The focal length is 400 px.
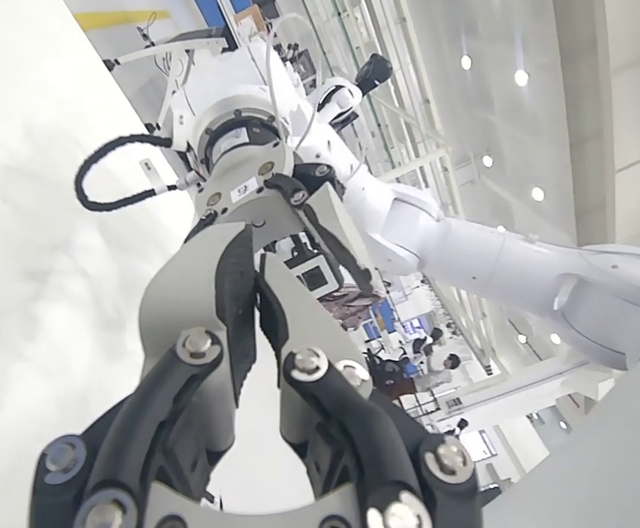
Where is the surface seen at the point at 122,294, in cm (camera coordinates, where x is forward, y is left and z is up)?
(37.7, 20.0, -3.1)

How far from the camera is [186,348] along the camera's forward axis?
80 millimetres

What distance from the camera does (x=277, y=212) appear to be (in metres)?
0.23

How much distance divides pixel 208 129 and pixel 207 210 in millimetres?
76

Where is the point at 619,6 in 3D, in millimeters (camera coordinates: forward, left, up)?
(3667, -2687, 2307)

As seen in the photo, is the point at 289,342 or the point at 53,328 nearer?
the point at 289,342

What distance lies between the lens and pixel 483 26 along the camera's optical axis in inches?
200.69

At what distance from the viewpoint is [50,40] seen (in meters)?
0.42

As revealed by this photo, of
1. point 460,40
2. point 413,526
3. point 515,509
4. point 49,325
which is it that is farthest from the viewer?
point 460,40

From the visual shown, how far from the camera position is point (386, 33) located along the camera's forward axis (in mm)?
5704

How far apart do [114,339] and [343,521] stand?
33.5cm

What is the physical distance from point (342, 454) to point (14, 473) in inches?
9.36

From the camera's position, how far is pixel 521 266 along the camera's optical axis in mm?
483

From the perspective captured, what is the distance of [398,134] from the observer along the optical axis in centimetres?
622.9

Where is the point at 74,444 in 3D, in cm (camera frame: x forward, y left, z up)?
(6.6, 4.5, -3.3)

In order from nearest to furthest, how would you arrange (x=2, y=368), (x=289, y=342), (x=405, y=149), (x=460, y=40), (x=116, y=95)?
(x=289, y=342) < (x=2, y=368) < (x=116, y=95) < (x=460, y=40) < (x=405, y=149)

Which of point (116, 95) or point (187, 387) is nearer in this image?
point (187, 387)

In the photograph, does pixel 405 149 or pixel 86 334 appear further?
pixel 405 149

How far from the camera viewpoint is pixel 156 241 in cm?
49.1

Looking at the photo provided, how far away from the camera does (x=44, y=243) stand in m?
0.30

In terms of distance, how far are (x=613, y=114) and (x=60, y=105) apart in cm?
513.3

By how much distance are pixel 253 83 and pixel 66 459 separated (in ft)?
1.00

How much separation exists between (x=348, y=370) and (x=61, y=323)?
0.936ft
